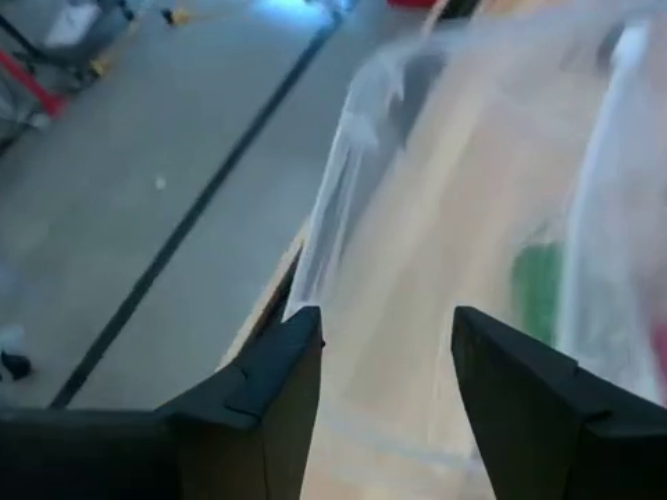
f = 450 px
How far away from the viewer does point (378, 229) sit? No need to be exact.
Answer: 36 centimetres
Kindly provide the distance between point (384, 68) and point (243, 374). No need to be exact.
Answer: 43 centimetres
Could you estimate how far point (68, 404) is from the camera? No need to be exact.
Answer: 129 centimetres
